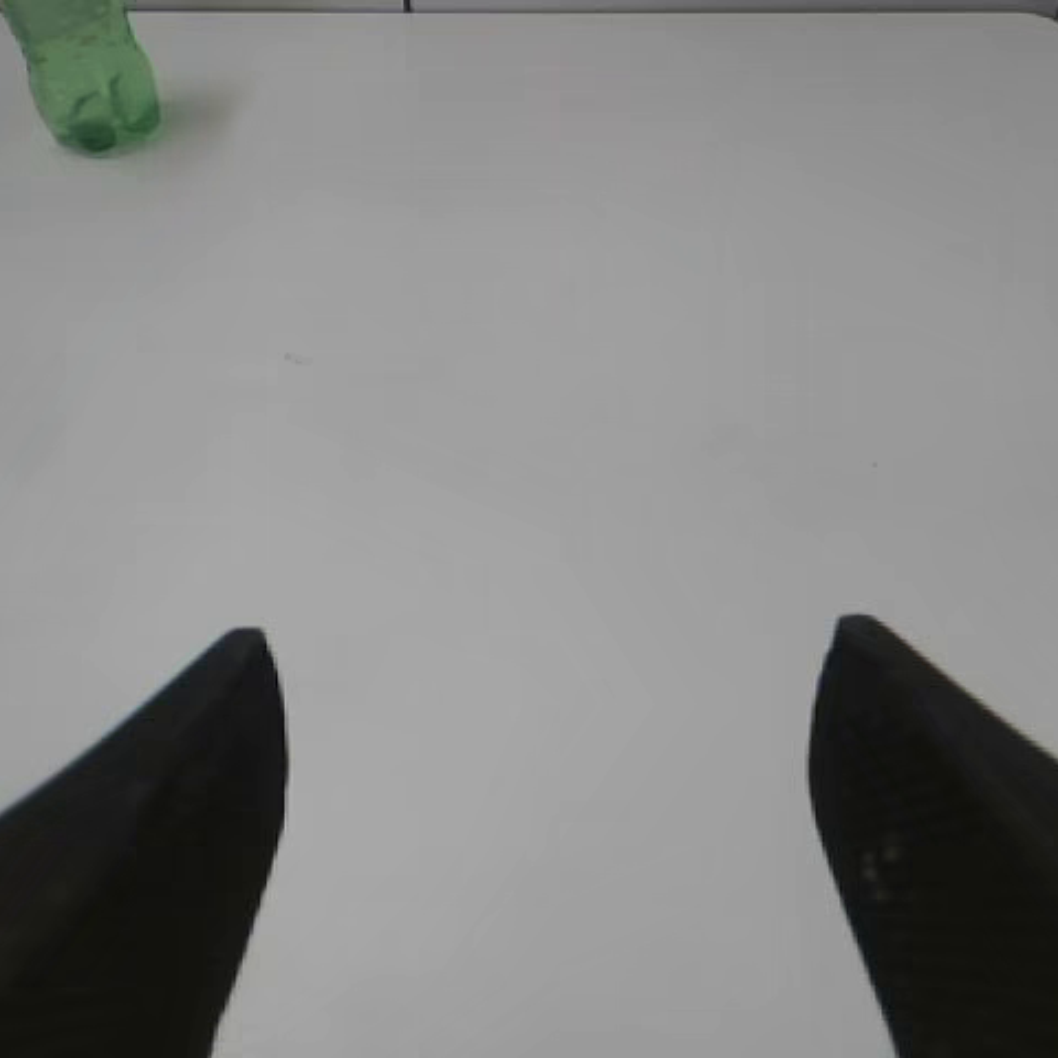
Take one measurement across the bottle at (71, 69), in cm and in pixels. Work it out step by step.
Physical span ≈ 5.2 cm
Endpoints: (31, 85), (137, 46)
Span in pixels = √((137 − 31)² + (85 − 46)²) = 113 px
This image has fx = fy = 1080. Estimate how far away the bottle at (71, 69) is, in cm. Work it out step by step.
Distance = focal length × physical span ÷ span in pixels = 1080 × 5.2 ÷ 113 = 49.7 cm
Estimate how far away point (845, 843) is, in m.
0.112
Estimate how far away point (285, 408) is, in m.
0.448
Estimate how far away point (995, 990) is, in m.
0.081
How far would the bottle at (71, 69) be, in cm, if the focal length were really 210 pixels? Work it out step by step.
Distance = focal length × physical span ÷ span in pixels = 210 × 5.2 ÷ 113 = 9.7 cm
